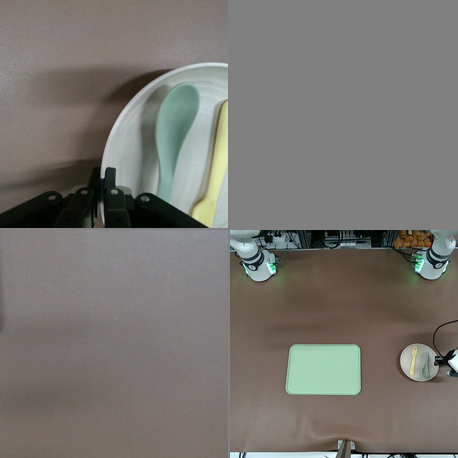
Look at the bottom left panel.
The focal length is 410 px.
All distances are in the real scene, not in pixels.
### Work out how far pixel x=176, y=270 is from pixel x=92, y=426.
27.3 cm.

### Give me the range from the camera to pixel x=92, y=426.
65.5 cm.

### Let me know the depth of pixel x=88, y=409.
64.9 cm.

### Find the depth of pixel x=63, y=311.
62.0 cm.

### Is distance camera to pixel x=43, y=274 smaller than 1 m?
Yes.

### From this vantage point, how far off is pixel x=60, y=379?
64.1 cm.

